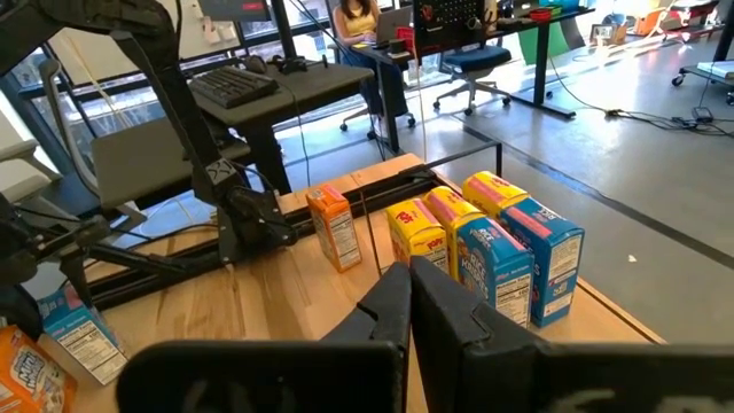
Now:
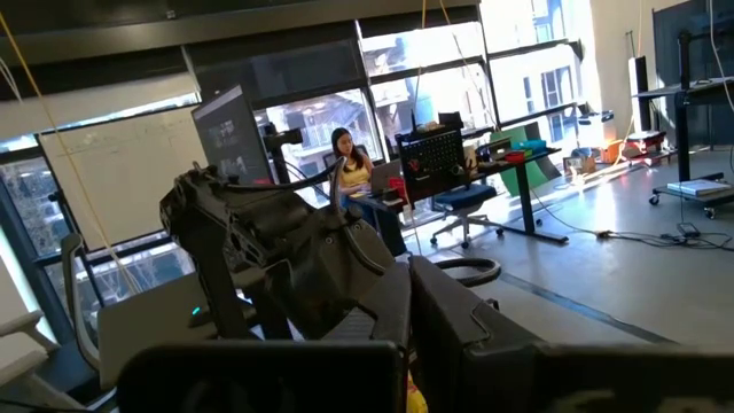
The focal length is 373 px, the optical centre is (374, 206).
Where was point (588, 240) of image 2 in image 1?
[596, 117]
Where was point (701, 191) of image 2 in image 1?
[731, 73]
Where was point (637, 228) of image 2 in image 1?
[649, 109]
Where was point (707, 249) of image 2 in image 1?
[714, 136]
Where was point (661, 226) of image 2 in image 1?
[675, 109]
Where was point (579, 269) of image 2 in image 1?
[580, 145]
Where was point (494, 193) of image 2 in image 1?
[509, 58]
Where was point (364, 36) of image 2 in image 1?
out of view
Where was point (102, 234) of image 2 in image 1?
[85, 68]
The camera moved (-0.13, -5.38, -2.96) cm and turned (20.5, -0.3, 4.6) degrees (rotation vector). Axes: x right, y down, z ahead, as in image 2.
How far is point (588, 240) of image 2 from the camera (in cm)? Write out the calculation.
Match in image 1: (596, 117)
Lens distortion: small
Corrected for the turn = (596, 117) rotated by (-20.5, 0.3, -4.6) degrees = (590, 235)
Parallax in y = 235 - 240 = -5 px, too small to triangulate
Depth by eye ≈ 309.5 cm
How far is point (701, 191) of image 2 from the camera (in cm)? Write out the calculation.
Match in image 1: (731, 73)
Lens distortion: small
Corrected for the turn = (731, 73) rotated by (-20.5, 0.3, -4.6) degrees = (704, 185)
Parallax in y = 185 - 191 = -6 px, too small to triangulate
Depth by eye ≈ 306.6 cm
